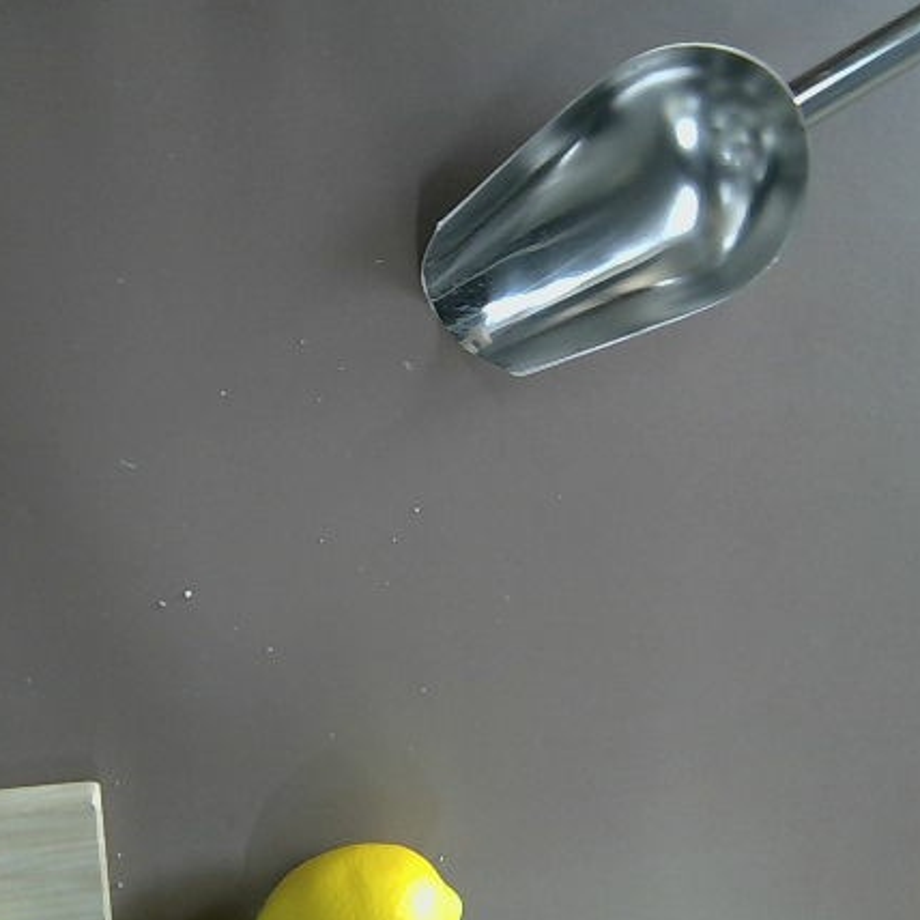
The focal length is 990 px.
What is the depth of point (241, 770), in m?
0.443
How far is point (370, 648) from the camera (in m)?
0.438
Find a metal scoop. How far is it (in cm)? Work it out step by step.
Location: (654, 196)
Endpoints: (656, 49), (792, 219)
Apparent size = sqrt((792 - 656)^2 + (219 - 49)^2) = 218 px
Physical size: about 8.2 cm
Distance = focal length * physical size / apparent size = 990 * 8.2 / 218 = 37.2 cm
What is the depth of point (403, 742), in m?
0.456
